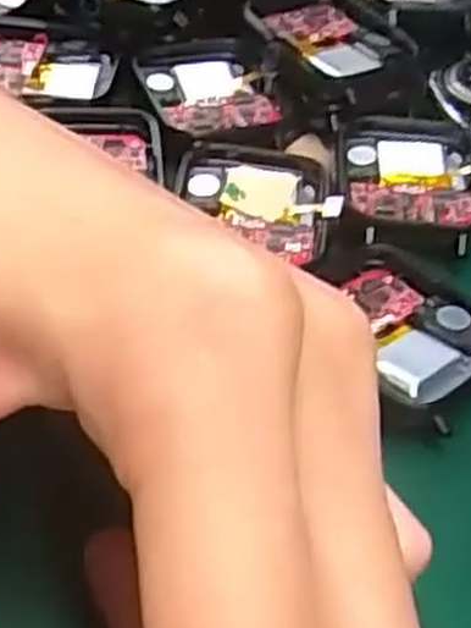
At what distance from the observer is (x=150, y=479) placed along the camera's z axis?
0.355 ft

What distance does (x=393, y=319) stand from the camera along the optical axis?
0.691ft

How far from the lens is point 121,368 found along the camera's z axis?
0.110 metres

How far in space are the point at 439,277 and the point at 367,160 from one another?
0.046m

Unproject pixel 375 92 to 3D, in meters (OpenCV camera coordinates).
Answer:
(0.036, -0.057, 0.261)

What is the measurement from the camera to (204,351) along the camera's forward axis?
108 millimetres

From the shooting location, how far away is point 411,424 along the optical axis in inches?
7.53

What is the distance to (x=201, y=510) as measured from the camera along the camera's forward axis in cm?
10.6

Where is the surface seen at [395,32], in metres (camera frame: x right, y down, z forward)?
(0.044, -0.077, 0.279)

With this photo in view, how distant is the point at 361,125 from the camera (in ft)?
0.844

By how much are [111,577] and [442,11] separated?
0.668ft

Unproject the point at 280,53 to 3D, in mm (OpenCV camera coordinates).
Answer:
(11, -67, 261)

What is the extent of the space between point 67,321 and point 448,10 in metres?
0.209

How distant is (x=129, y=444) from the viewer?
110 mm

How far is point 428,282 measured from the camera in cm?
21.8

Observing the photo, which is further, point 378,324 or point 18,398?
point 378,324

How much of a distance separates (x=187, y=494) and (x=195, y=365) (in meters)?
0.015

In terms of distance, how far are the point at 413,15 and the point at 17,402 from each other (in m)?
0.203

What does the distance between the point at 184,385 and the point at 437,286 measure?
12.2cm
